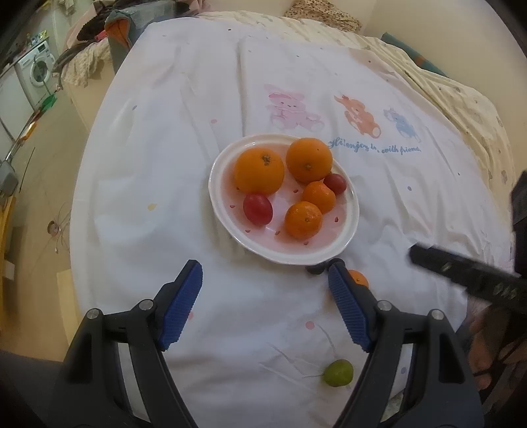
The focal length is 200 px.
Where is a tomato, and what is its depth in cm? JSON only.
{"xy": [257, 205], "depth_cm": 22.1}
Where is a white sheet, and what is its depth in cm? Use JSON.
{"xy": [196, 85], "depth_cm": 33.0}
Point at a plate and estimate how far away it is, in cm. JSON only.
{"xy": [269, 241], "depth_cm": 23.0}
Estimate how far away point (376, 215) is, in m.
0.273
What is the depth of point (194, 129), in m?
0.277
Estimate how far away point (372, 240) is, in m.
0.255
